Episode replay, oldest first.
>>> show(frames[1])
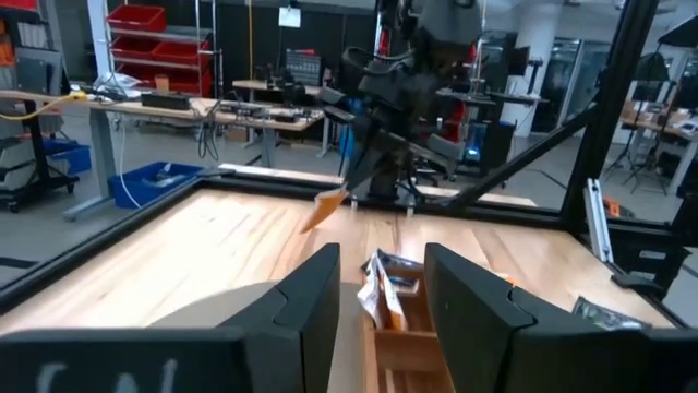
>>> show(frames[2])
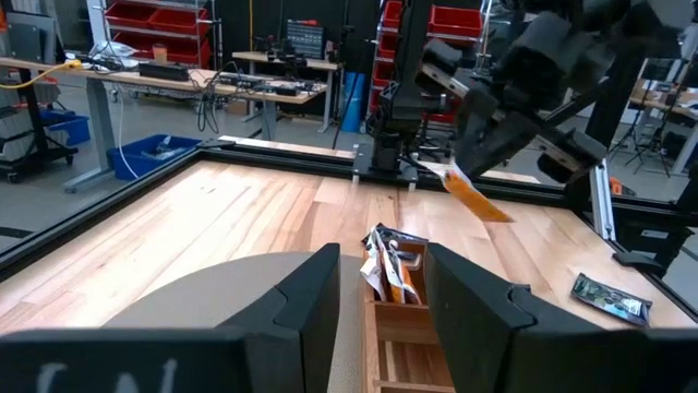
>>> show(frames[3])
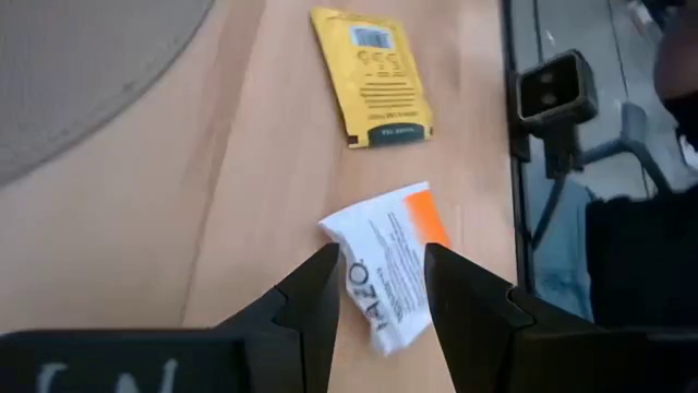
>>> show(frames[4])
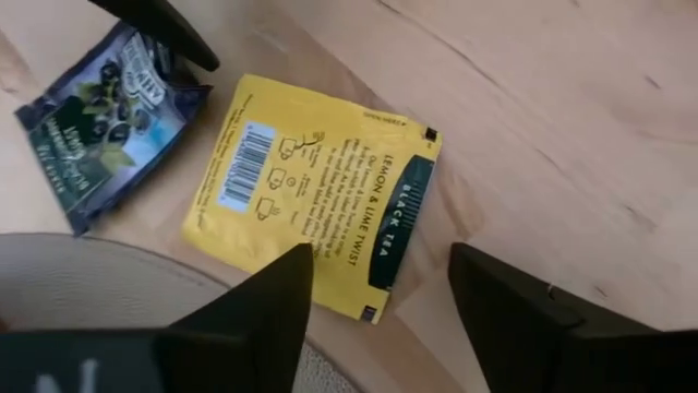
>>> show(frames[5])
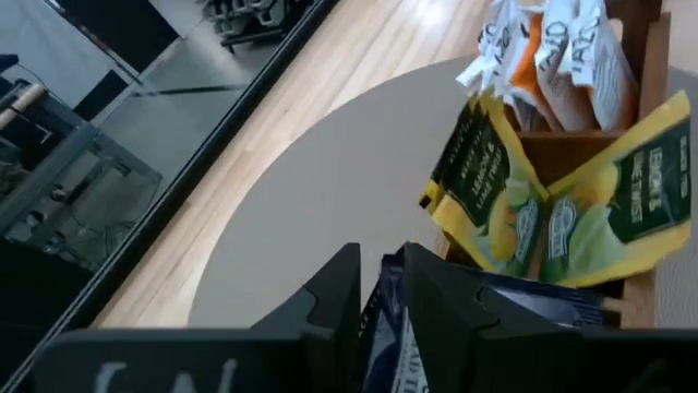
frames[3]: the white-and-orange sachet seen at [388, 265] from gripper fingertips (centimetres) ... 5.5
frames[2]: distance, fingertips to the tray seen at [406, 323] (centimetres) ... 20.9
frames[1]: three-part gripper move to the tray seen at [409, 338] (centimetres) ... right: 3.7; down: 15.4; forward: 14.0
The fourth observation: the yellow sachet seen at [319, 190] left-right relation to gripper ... left
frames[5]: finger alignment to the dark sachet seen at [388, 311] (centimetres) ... right: 0.2; down: 1.8
